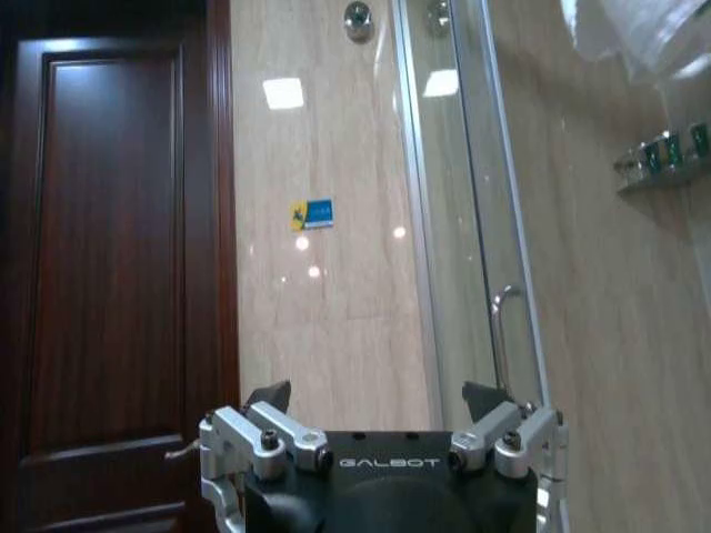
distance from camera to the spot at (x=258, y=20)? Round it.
Around 1.11m.
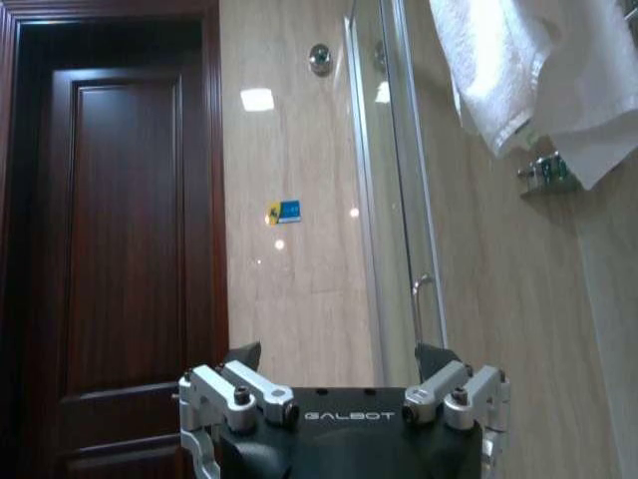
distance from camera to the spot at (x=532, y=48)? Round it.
Around 0.47m.
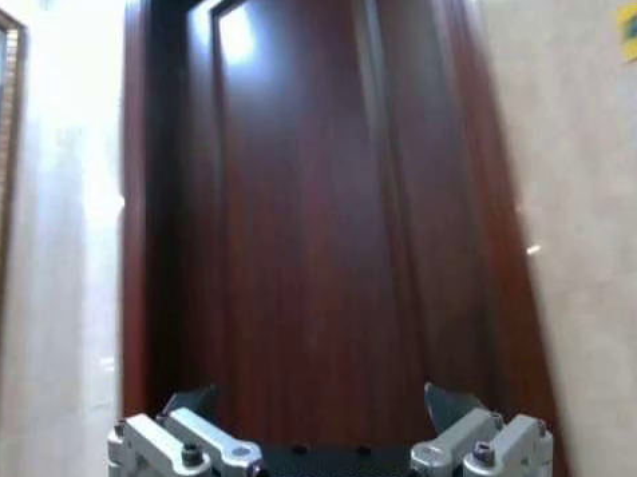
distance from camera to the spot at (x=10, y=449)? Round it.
Around 1.00m.
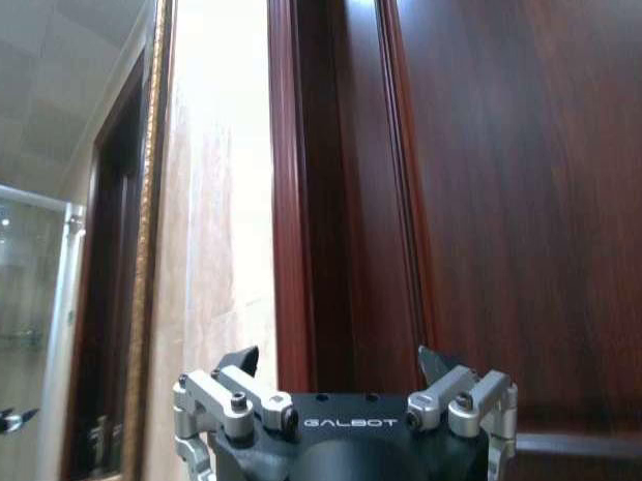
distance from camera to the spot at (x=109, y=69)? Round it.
Around 1.62m.
